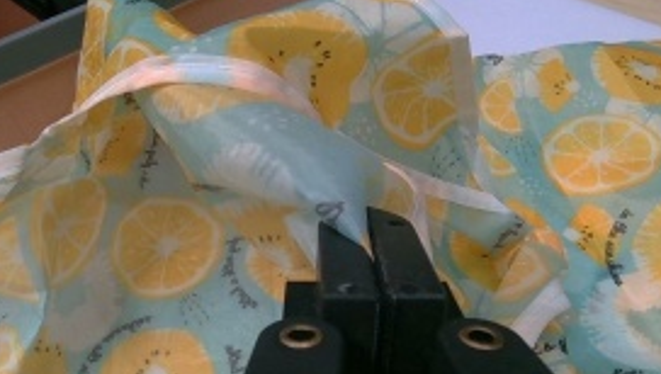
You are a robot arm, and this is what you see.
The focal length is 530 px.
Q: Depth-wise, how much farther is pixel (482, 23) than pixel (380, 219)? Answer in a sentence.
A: Pixel (482, 23) is more remote from the camera than pixel (380, 219) by 25.0 centimetres.
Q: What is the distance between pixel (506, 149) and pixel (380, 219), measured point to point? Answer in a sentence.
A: The actual distance between pixel (506, 149) and pixel (380, 219) is close to 18.3 centimetres.
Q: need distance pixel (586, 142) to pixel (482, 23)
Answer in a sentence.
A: The distance of pixel (586, 142) from pixel (482, 23) is about 12.7 centimetres.
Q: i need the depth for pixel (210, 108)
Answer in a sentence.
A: From the lens, pixel (210, 108) is about 11.0 centimetres away.
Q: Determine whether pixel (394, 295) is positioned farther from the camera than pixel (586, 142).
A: no
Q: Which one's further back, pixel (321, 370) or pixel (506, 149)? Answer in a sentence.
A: Seen from the camera, of pixel (321, 370) and pixel (506, 149) the further one is pixel (506, 149).
